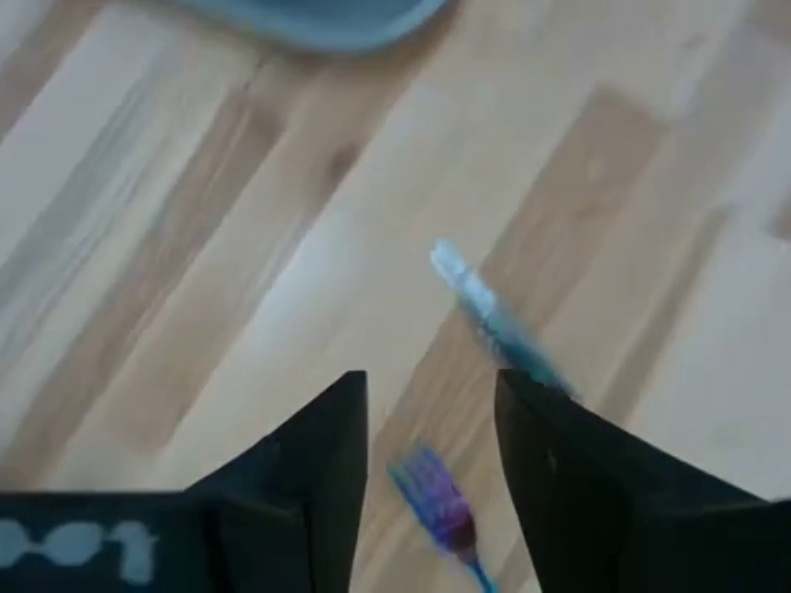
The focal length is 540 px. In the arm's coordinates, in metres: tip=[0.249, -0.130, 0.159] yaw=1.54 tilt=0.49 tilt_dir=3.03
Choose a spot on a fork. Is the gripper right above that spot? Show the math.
Fork: at (439, 498)
Going straight down, the gripper lands at: (395, 383)
Offset right in the picture ≈ 0.022 m
Offset up in the picture ≈ -0.057 m
Picture right, in the arm's axes = (cos(yaw), sin(yaw)) = (cos(1.54), sin(1.54)) = (0.031, 1.000)
Picture up, in the arm's axes = (-sin(yaw), cos(yaw)) = (-1.000, 0.031)
Move = offset right × picture right + offset up × picture up = 0.022 × (0.031, 1.000) + (-0.057) × (-1.000, 0.031) = (0.058, 0.020) m
New position = tip + move = (0.249, -0.130) + (0.058, 0.020) = (0.307, -0.110) m
Distance to move = √(0.058² + 0.020²) = 0.061 m
Lined up (within 0.02 m)? 0.061 ≥ 0.02, so no
